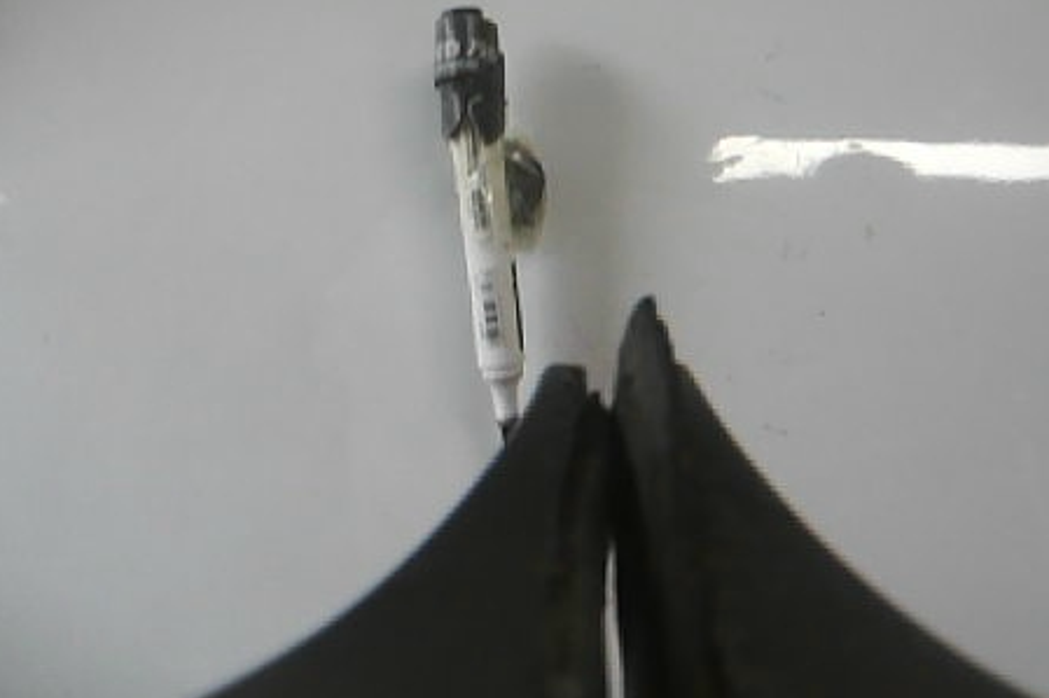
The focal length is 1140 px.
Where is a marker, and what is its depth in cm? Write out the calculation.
Pixel: (470, 61)
Edges: (465, 7), (492, 399)
Size in pixels = sqrt((492 - 465)**2 + (399 - 7)**2) = 393 px
True size ~ 11.8 cm
Depth = focal length * true size / size in pixels = 1140 * 11.8 / 393 = 34.2 cm
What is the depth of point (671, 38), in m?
0.369
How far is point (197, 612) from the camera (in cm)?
36.2
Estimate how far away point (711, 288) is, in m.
0.364
